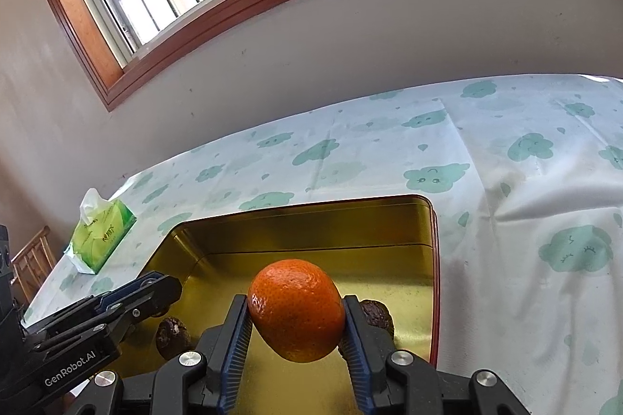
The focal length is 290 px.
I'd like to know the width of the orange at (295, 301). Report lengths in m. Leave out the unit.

0.033

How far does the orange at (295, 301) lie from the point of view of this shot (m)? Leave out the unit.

0.099

